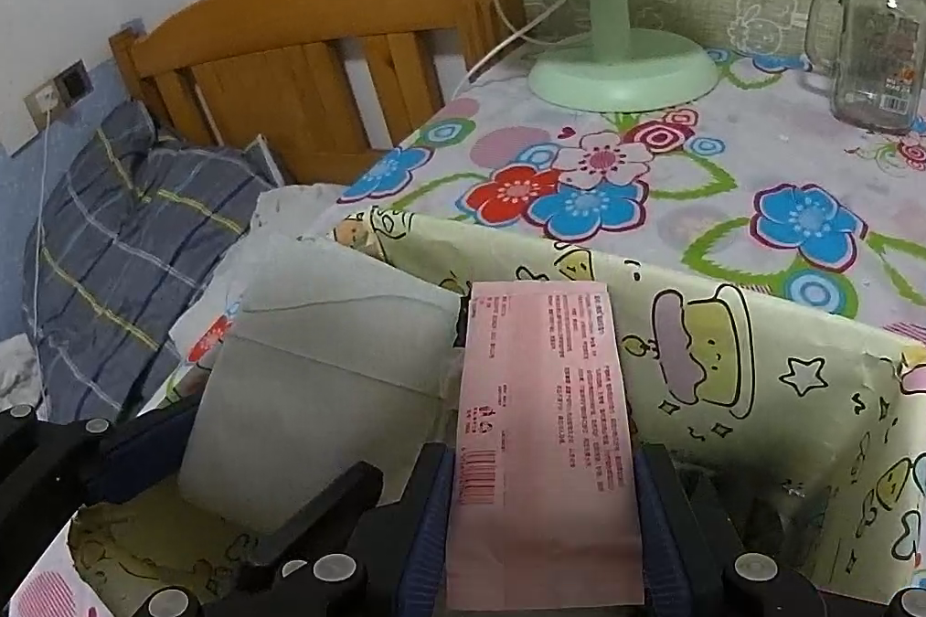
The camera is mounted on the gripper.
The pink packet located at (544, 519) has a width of 3.7 centimetres.
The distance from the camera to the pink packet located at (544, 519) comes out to 10.8 centimetres.
